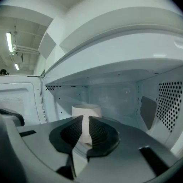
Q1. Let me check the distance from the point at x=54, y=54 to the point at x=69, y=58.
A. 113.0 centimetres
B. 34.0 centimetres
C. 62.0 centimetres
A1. C

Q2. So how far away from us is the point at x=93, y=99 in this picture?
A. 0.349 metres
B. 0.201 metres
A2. A

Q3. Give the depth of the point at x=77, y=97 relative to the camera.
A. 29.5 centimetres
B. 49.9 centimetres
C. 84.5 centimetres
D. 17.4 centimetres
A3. A

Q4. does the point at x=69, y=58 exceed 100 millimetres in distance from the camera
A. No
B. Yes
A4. A

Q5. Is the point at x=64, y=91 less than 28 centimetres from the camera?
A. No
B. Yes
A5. B

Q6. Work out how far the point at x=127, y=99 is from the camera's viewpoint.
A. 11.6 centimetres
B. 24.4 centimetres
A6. B

